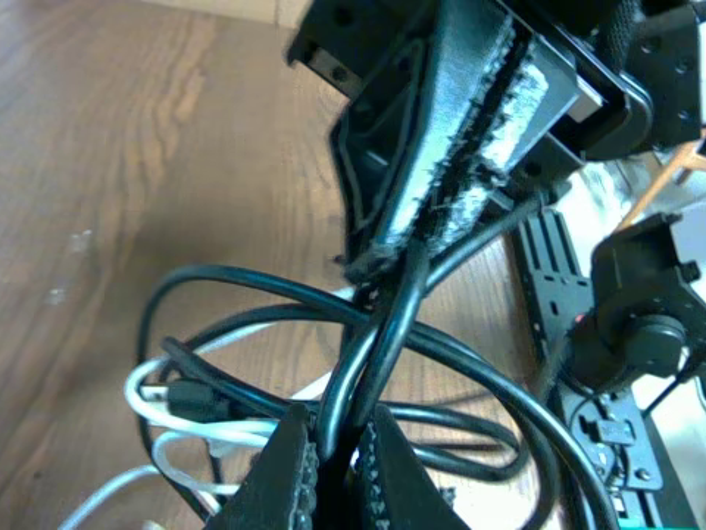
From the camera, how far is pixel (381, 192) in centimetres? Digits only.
11
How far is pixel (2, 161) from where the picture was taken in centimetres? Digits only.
48
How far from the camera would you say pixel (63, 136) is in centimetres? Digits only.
52
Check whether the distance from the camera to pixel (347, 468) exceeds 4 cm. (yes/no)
Yes
